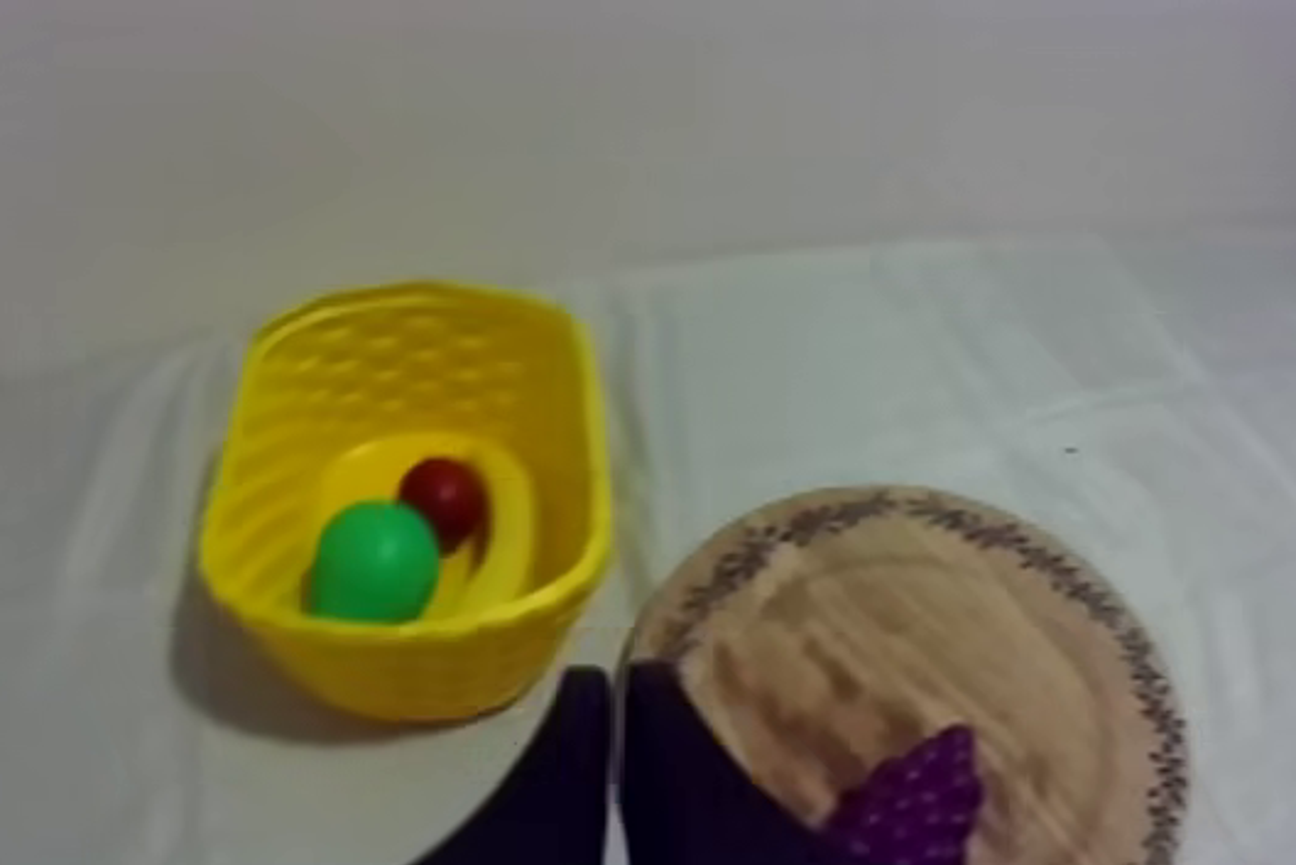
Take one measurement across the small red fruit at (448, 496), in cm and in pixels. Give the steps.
True span ≈ 5.8 cm
Opposite edges: (420, 461), (482, 537)
Span in pixels = √((482 - 420)² + (537 - 461)²) = 98 px
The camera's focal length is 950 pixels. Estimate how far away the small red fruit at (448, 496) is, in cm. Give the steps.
Depth = focal length · true span / span in pixels = 950 · 5.8 / 98 = 56.2 cm
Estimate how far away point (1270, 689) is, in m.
0.449
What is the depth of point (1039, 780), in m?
0.433
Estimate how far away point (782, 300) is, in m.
0.726
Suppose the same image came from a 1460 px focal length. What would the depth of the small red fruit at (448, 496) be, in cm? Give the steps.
Depth = focal length · true span / span in pixels = 1460 · 5.8 / 98 = 86.4 cm
